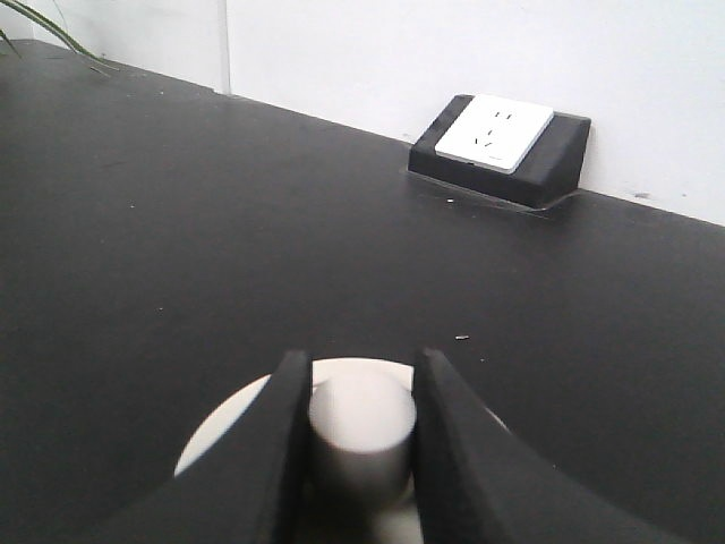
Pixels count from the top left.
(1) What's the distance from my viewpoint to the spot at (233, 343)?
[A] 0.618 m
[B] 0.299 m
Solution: B
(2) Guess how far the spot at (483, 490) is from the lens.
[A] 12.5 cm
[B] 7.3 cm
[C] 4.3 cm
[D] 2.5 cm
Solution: B
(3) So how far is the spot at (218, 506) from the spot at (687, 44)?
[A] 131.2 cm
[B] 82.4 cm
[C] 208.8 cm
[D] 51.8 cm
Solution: D
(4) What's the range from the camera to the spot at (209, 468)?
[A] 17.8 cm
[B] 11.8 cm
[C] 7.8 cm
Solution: C
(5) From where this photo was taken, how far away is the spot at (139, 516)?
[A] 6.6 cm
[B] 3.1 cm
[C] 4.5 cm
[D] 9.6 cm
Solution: A
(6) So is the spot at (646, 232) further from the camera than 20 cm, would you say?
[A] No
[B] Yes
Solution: B
